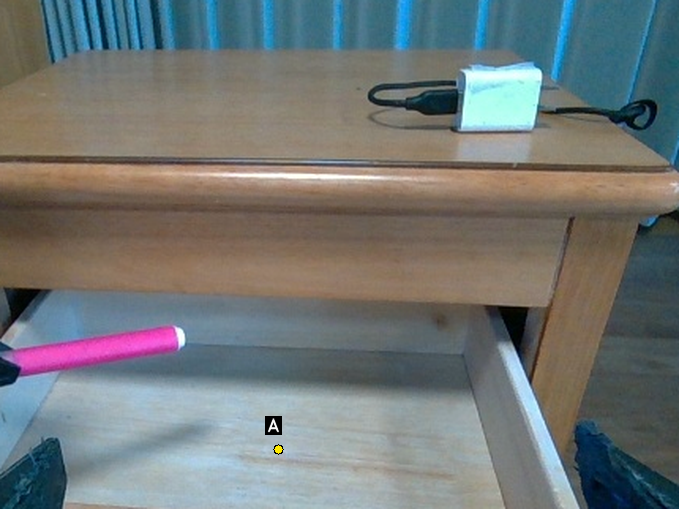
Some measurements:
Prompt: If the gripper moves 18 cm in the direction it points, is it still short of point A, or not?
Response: yep

